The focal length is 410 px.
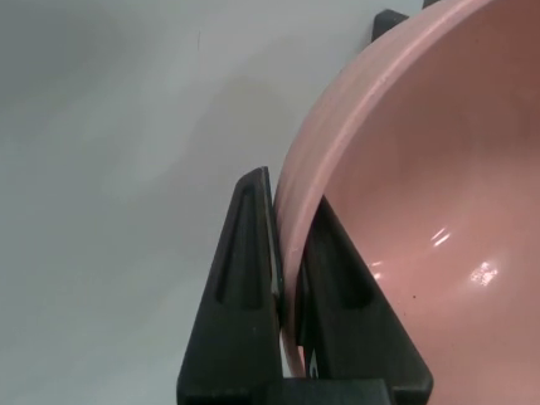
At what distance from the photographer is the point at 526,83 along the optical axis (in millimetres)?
133

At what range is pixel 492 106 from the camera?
0.139 metres

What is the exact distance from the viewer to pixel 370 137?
0.437 feet

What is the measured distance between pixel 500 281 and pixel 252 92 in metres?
0.119

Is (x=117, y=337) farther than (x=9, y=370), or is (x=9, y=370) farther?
(x=117, y=337)

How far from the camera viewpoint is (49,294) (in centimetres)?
14.4

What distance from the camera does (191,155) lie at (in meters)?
0.158

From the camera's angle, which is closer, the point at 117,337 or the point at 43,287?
the point at 43,287

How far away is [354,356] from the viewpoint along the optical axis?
0.226 ft

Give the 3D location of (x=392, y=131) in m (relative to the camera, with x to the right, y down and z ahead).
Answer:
(0.039, -0.023, 0.136)

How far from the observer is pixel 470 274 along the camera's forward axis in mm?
158

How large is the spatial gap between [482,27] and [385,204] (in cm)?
6.1

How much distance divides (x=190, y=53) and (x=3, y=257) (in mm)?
87

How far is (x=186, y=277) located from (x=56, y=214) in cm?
9.0

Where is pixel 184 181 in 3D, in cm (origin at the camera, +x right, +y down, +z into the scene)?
(-3.5, -0.8, 16.3)

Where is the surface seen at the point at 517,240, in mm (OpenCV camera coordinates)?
(92, 14, 158)

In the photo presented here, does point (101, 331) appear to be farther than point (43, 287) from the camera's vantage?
Yes

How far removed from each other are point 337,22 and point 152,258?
13.0 cm

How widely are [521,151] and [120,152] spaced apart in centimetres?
13.9

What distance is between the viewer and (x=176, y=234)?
0.179 m

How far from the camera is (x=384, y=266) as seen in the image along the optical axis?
0.502 feet
